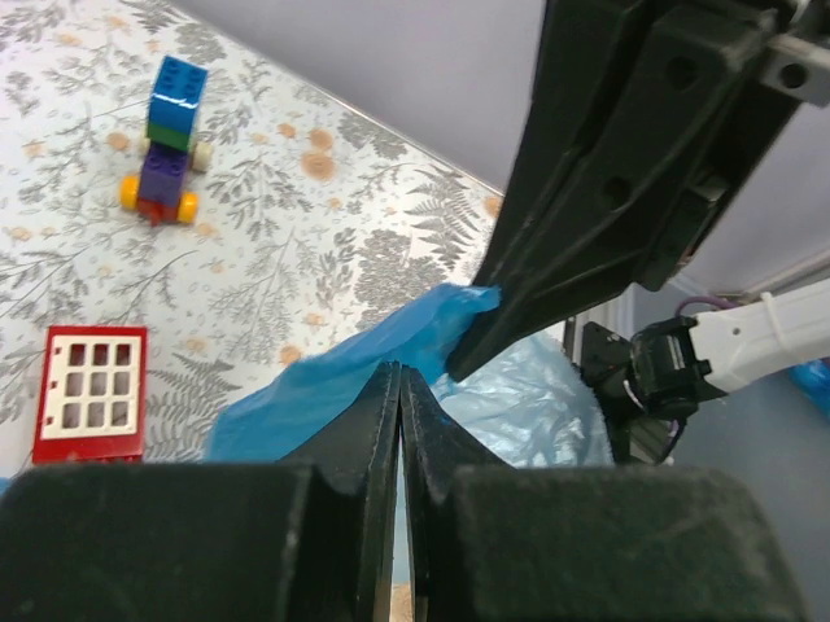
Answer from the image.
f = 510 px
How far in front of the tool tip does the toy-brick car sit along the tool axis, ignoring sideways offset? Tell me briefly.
Roughly 28.2 cm ahead of the tips.
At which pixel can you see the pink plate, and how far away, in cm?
I can't find the pink plate in this picture.
